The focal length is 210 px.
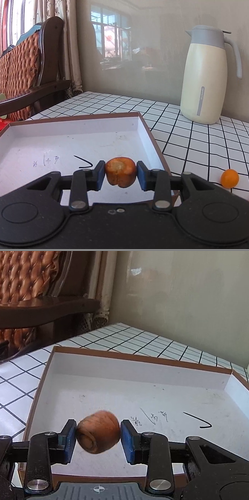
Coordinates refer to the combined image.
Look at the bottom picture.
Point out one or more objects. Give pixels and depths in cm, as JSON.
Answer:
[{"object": "brownish-orange dried fruit", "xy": [98, 431], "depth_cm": 13.0}, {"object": "shallow white box tray", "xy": [127, 382], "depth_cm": 33.1}]

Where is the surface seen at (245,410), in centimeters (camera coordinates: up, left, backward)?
(-6.2, -21.6, -32.3)

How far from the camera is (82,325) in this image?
663mm

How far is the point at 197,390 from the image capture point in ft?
1.173

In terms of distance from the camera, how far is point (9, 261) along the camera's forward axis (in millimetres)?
568

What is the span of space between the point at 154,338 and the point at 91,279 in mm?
283

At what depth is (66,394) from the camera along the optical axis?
0.887ft

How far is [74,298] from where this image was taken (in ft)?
1.813

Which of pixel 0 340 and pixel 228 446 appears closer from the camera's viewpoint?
pixel 228 446

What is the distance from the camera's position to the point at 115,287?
678 mm

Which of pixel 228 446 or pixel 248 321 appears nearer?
pixel 228 446

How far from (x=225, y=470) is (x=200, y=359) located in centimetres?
48.7

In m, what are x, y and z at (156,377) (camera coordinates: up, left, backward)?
(-0.003, -0.052, -0.342)

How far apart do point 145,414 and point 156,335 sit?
40.6 centimetres

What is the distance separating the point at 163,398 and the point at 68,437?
0.732 ft

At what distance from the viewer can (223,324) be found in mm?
572

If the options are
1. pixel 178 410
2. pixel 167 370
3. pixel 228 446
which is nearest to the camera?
pixel 228 446

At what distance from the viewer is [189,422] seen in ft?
0.895
